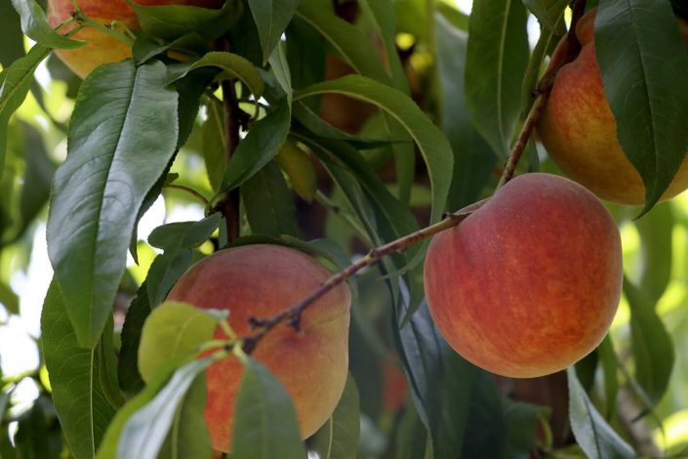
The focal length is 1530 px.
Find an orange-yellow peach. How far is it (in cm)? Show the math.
Location: (282, 344)
Opposite edges: (235, 248), (315, 430)
Size in the image = √((315 − 235)² + (430 − 248)²) = 199 px
True size ≈ 7.4 cm
Distance = focal length × true size / size in the image = 1530 × 7.4 / 199 = 56.9 cm
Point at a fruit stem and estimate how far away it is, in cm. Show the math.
Location: (351, 271)
Opposite edges: (242, 340), (486, 199)
Size in the image = √((486 − 242)² + (340 − 199)²) = 282 px
True size ≈ 9.9 cm
Distance = focal length × true size / size in the image = 1530 × 9.9 / 282 = 53.7 cm
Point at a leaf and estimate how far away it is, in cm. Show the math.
Location: (107, 184)
Opposite edges: (80, 344), (135, 66)
Size in the image = √((135 − 80)² + (344 − 66)²) = 283 px
True size ≈ 10.0 cm
Distance = focal length × true size / size in the image = 1530 × 10.0 / 283 = 54.1 cm
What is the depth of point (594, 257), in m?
0.575
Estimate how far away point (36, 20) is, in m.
0.608
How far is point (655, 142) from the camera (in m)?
0.590
